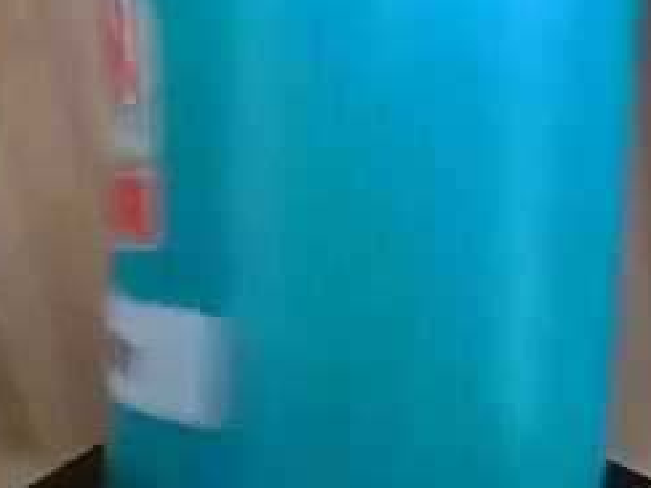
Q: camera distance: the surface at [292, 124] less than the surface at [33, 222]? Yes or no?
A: yes
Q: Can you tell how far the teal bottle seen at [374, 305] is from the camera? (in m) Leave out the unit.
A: 0.07
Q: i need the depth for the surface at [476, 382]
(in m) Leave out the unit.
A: 0.07
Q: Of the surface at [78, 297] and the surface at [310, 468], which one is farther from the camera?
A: surface at [78, 297]
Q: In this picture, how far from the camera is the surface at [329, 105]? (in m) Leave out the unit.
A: 0.07
